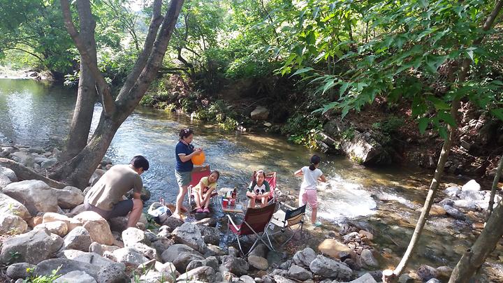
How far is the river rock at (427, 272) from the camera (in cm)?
502.3
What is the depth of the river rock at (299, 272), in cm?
466.8
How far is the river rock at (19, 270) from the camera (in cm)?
283.4
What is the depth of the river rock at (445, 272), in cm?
512.9
